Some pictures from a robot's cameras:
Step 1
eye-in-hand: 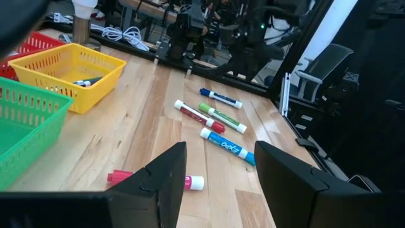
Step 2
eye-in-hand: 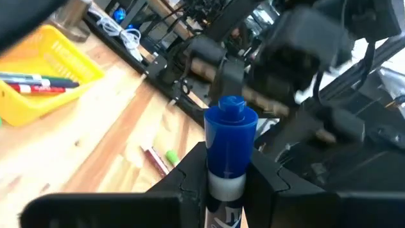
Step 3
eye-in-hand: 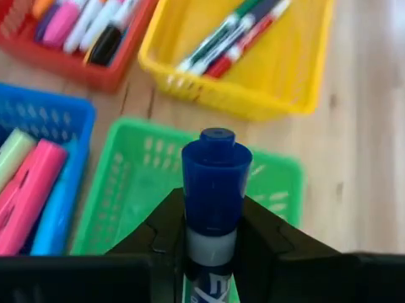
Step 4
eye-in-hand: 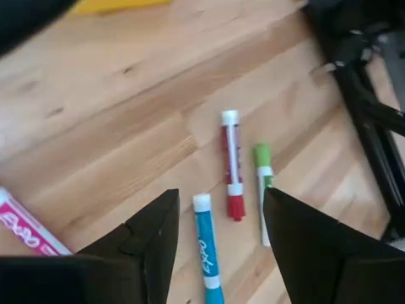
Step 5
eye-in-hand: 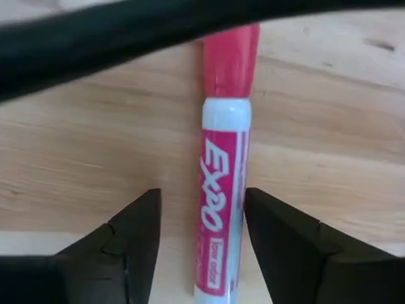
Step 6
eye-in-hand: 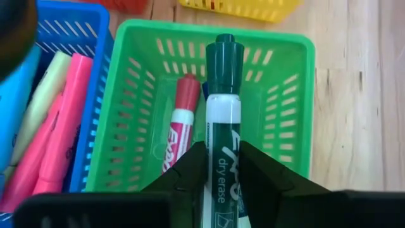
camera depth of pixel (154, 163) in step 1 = 7.7 centimeters
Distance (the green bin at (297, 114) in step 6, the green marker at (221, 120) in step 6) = 5.0 centimeters
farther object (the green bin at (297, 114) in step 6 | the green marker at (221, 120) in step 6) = the green bin
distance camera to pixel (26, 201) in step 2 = 20.9 centimeters
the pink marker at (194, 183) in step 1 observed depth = 27.9 centimeters
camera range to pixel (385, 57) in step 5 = 12.7 centimeters
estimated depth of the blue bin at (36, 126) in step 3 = 17.2 centimeters
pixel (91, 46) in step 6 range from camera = 15.4 centimeters
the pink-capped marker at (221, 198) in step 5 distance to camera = 10.5 centimeters
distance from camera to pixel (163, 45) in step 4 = 28.5 centimeters
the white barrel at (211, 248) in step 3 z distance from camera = 7.8 centimeters
